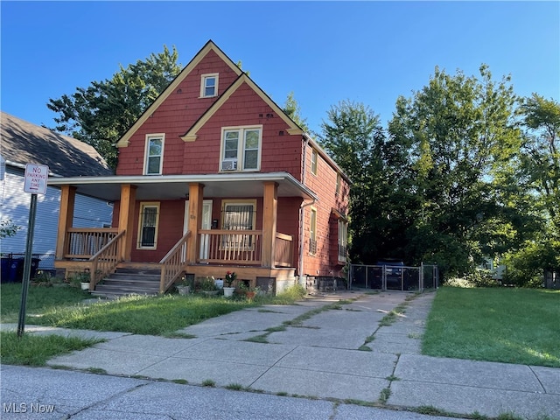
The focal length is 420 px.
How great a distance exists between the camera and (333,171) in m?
19.1

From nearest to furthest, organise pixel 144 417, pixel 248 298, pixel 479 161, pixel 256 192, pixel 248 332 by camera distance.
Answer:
pixel 144 417 < pixel 248 332 < pixel 248 298 < pixel 256 192 < pixel 479 161

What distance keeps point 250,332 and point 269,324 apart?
31.6 inches

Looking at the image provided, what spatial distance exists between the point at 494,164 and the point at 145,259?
1988 cm

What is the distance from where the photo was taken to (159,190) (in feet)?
47.2

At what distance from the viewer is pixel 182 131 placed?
16.6 m

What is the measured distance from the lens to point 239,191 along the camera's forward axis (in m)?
14.1

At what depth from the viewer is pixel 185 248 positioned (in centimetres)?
1272

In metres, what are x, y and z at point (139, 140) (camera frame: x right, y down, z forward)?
(-5.75, -2.85, 17.00)

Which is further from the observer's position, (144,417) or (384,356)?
(384,356)

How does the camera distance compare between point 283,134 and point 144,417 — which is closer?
point 144,417

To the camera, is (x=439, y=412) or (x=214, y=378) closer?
(x=439, y=412)

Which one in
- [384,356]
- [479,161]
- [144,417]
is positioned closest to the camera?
[144,417]

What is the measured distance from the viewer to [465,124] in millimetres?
24781

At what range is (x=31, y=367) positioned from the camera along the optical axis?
514 centimetres

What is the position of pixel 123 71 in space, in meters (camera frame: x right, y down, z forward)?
(-12.00, -10.65, 31.88)

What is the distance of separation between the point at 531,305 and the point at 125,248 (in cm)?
1228

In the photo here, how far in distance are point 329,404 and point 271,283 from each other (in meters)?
7.79

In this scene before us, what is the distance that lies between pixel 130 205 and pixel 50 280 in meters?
3.35

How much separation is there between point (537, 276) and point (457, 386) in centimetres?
2691

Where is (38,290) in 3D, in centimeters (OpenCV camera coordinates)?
(-694, 230, 1190)

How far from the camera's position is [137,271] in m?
12.9

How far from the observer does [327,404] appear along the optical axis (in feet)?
13.1
